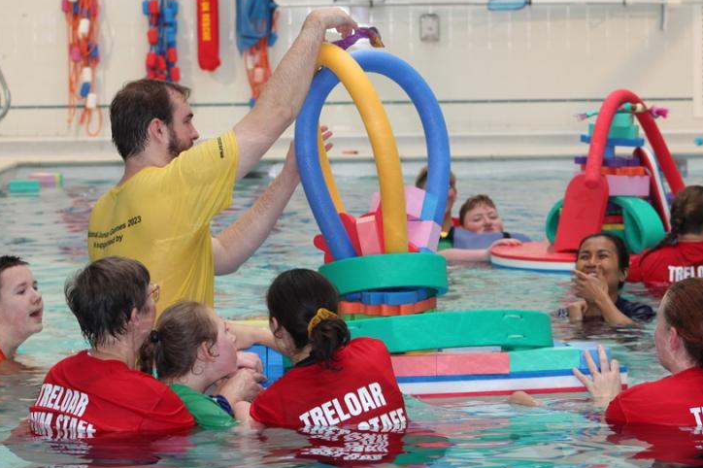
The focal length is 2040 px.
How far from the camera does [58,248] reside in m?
15.1

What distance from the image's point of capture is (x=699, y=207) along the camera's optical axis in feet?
36.5

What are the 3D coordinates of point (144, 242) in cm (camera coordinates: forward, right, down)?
(730, -74, 3)

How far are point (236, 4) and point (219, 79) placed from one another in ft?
3.15

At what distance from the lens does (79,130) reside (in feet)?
83.1

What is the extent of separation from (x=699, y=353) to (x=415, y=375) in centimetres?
162

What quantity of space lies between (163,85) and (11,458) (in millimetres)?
1713

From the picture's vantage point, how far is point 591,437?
6.85 metres

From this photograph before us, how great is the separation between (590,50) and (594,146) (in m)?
13.4

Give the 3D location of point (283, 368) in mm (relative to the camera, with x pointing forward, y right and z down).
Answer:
(8043, -270, 531)

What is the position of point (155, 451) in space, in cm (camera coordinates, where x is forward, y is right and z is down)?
(649, -62, 69)

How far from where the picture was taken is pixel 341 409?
6717 mm

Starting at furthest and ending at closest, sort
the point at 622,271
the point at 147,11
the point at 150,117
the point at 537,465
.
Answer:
1. the point at 147,11
2. the point at 622,271
3. the point at 150,117
4. the point at 537,465

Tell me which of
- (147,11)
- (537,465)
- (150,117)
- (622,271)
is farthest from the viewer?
(147,11)

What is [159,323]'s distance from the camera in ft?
22.9

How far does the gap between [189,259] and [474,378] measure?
1313 mm

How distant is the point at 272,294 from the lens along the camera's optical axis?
673 cm

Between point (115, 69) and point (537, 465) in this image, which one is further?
point (115, 69)

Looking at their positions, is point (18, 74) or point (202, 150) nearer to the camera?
point (202, 150)

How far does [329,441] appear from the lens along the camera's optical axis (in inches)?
261

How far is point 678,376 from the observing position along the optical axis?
6.73 meters

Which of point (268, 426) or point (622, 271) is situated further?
point (622, 271)

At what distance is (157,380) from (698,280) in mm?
1823
